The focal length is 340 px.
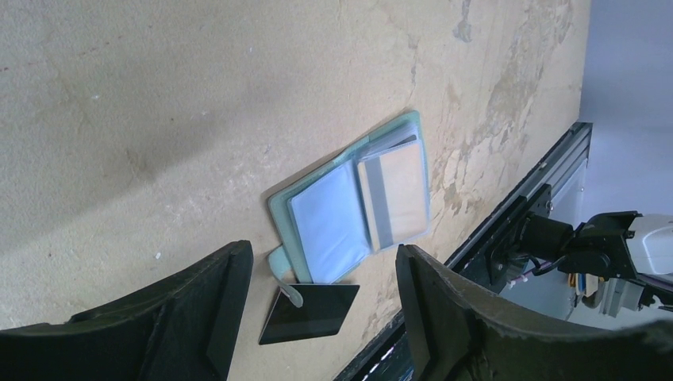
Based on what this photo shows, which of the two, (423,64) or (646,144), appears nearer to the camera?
(423,64)

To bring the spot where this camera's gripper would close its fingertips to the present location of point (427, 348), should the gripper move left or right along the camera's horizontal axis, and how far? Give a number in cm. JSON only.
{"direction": "right", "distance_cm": 3.3}

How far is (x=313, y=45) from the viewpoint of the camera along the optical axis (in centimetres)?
22.5

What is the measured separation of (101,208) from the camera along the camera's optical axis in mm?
170

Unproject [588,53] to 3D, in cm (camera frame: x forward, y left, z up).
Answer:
(58.7, -43.0, 24.0)

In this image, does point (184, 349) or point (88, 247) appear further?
point (88, 247)

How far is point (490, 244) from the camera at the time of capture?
48.4cm

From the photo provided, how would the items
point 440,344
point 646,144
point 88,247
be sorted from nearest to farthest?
point 440,344, point 88,247, point 646,144

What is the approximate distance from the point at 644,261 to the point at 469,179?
232 millimetres

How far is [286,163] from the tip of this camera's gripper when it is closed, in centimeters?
10.1

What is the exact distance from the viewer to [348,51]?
0.802 ft

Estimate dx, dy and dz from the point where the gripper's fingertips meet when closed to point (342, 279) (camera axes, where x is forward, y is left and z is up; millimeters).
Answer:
(153, -9, -53)

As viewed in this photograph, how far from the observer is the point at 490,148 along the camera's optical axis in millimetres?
421

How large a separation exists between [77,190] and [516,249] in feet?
1.74

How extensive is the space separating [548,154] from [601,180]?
23.7 cm

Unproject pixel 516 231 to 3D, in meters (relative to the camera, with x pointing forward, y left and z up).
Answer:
(0.512, -0.263, -0.059)

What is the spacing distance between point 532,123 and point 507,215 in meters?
0.14

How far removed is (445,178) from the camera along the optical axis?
1.221 ft

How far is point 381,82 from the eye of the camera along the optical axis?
10.76 inches

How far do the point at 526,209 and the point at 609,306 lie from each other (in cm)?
109.5

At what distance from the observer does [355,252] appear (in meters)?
0.29

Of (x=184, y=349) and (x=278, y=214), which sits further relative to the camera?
(x=278, y=214)

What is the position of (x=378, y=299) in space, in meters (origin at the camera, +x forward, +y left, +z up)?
(0.348, -0.039, -0.109)

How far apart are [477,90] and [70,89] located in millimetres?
353

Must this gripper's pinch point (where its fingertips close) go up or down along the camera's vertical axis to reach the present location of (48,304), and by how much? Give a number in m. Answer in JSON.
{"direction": "down", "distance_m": 0.030}

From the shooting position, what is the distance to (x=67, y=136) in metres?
0.15

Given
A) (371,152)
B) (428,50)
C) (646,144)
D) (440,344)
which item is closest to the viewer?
(440,344)
